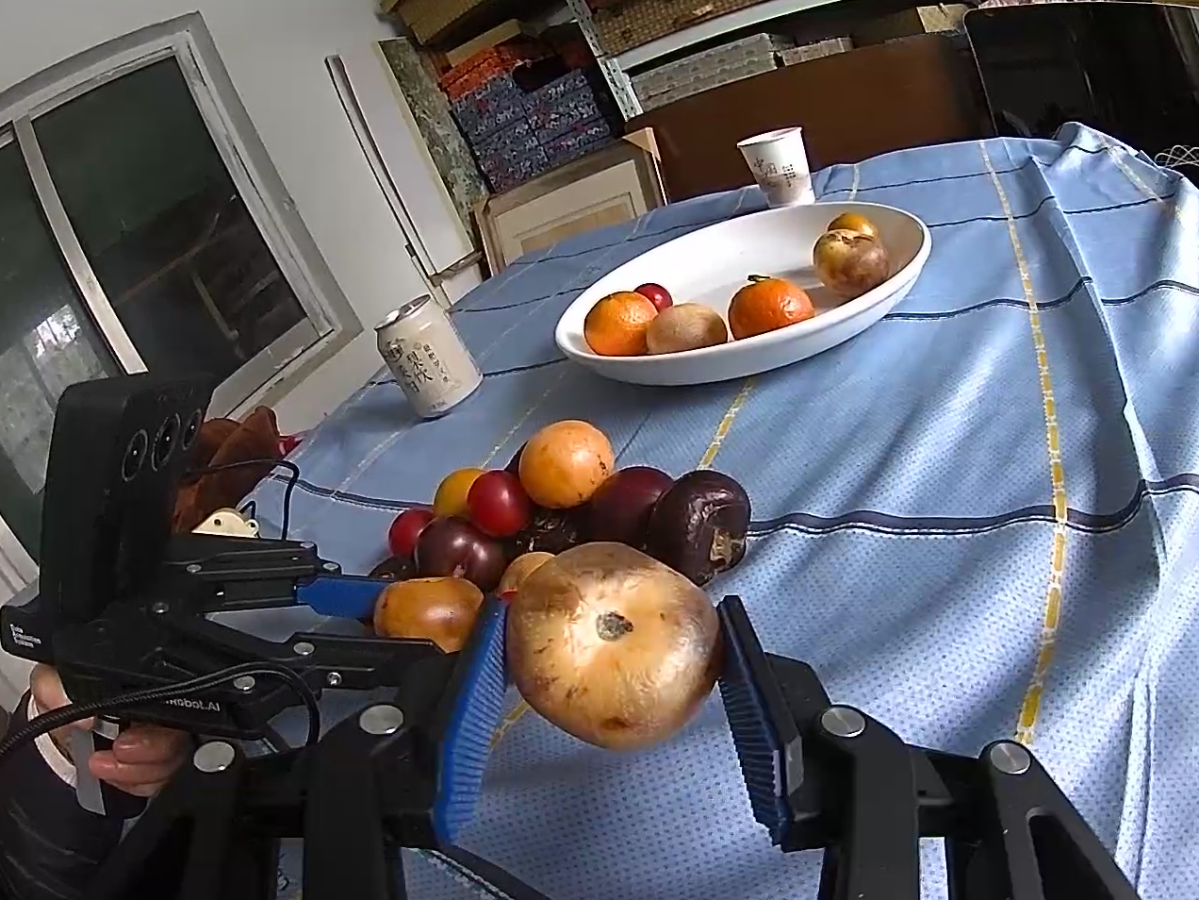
Could you tell me the width of the brownish fruit at (614, 645)?
=> I'd put it at 4.3 cm.
distance from camera to the white dish at (779, 346)?
=> It's roughly 26.2 cm from the lens.
How far is the brownish fruit at (614, 645) from me, looking through this camera?
=> 10.6 cm, roughly.
